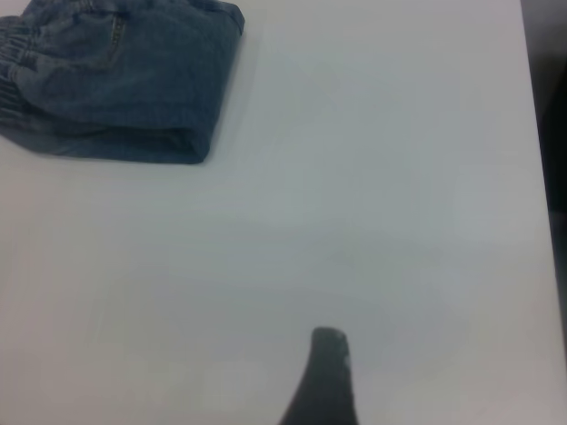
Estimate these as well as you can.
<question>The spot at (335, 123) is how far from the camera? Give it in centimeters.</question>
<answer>about 53.5 centimeters</answer>
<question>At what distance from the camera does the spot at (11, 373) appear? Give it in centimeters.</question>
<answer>about 41.5 centimeters</answer>
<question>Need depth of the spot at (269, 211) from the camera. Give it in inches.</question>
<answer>about 19.1 inches</answer>
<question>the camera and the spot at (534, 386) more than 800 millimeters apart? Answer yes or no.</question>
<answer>no</answer>
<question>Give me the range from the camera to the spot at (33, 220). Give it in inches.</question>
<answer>about 19.0 inches</answer>
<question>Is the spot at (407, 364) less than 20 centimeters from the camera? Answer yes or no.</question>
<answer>no</answer>
